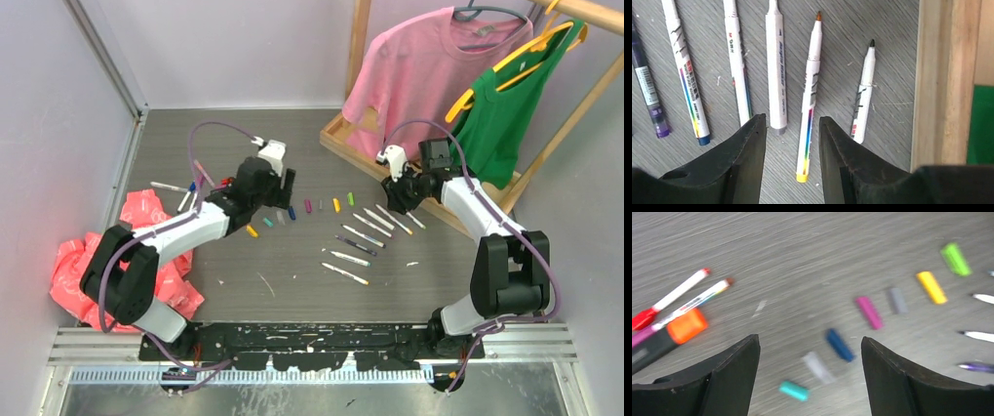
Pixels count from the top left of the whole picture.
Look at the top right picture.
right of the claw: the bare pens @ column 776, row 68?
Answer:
No.
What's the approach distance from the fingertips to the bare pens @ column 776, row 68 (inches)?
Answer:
2.7 in forward.
